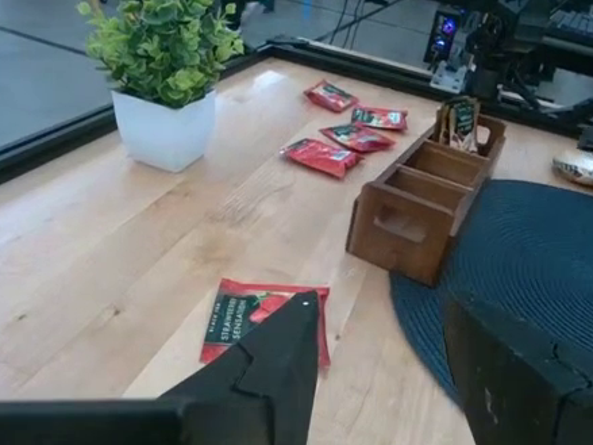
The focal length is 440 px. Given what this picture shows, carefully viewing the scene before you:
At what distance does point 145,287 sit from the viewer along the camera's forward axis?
0.305 meters

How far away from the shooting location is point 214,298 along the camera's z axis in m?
0.302

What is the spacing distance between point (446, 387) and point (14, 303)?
0.888ft

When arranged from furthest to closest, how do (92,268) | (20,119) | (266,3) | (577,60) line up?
(266,3) > (20,119) > (577,60) > (92,268)

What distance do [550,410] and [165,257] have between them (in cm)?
30.3

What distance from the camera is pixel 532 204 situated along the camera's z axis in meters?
0.455

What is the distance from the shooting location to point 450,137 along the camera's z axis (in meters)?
0.432

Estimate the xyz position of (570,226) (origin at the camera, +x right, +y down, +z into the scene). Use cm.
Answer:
(28.4, 0.4, 42.7)

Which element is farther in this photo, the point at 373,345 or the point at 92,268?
the point at 92,268

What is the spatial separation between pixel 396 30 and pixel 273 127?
13.795 feet

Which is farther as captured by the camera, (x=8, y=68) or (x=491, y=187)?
(x=8, y=68)

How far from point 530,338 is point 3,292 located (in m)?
0.313

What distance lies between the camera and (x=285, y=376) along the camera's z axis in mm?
68

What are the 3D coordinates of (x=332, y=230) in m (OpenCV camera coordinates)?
(0.032, 0.007, 0.379)

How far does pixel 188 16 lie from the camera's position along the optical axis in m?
0.349

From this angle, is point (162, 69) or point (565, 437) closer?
point (565, 437)

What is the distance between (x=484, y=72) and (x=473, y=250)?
1.313ft

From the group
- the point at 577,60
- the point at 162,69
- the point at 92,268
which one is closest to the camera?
the point at 92,268

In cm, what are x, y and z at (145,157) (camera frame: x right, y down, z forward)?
(-14.0, -6.1, 42.3)

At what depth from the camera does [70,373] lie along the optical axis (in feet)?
0.814

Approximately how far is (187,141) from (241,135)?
0.101 m

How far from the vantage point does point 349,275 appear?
0.335m

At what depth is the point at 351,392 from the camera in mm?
253
